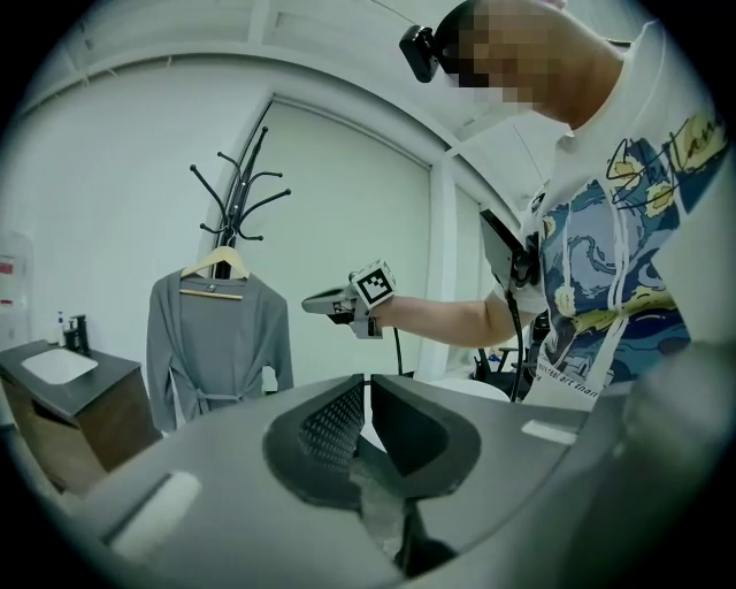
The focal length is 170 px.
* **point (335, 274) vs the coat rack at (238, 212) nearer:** The coat rack at (238, 212)
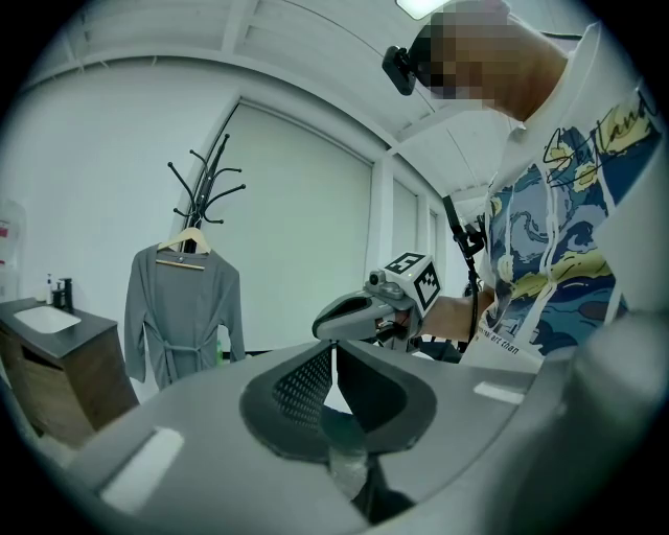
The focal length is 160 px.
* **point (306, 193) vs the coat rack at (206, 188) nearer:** The coat rack at (206, 188)
